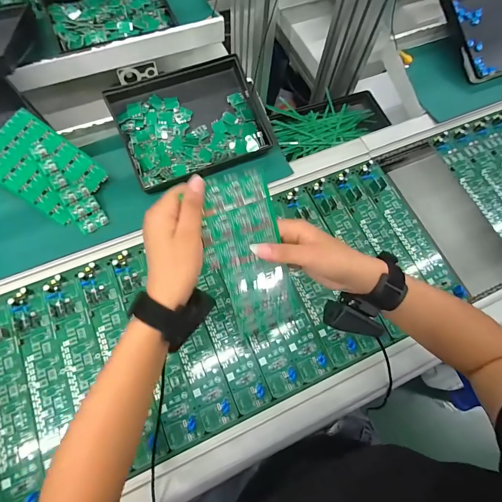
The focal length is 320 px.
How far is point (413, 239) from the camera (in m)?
0.516
